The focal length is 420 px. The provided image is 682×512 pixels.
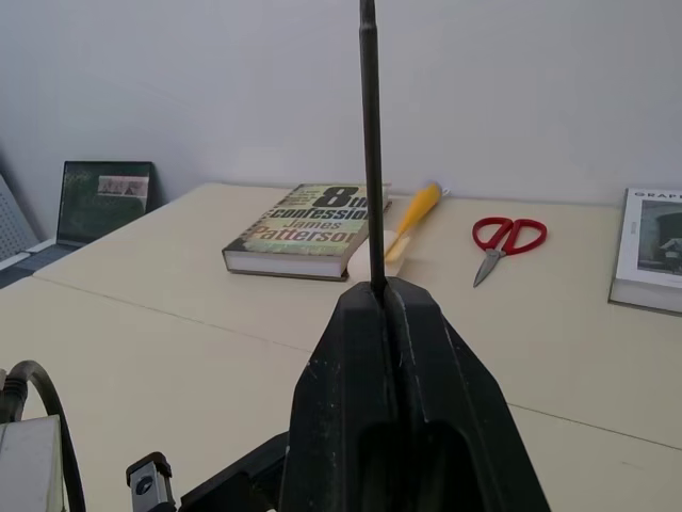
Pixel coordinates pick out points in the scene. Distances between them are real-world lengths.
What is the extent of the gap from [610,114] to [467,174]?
19.3 centimetres

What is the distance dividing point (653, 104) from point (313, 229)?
0.438 meters

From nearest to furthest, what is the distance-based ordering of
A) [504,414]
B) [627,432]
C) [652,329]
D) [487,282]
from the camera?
[504,414]
[627,432]
[652,329]
[487,282]

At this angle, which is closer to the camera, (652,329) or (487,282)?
(652,329)

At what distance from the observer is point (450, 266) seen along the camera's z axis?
492 millimetres

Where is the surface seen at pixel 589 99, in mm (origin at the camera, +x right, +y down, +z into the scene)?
(319, -191, 515)

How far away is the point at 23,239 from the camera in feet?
4.393

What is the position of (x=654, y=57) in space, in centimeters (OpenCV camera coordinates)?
(36.3, -22.1, 46.7)

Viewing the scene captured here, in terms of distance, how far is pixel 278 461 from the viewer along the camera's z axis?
0.502ft

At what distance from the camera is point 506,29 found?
0.518 m

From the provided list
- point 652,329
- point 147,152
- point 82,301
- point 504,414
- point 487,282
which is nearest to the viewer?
point 504,414

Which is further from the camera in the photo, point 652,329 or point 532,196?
point 532,196

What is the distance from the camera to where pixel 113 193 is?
1.006 metres

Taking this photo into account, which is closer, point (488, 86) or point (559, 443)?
point (559, 443)

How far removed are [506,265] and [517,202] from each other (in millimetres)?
176

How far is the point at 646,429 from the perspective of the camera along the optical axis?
0.919 feet

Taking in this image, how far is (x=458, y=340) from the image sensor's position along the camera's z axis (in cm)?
7.2

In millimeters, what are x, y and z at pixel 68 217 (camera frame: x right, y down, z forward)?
(-698, -93, 1079)

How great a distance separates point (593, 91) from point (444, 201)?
0.235 meters

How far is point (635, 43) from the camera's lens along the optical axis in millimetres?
469

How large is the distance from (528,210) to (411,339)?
23.05 inches

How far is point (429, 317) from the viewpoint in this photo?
0.073 metres

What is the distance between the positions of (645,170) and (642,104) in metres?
0.085
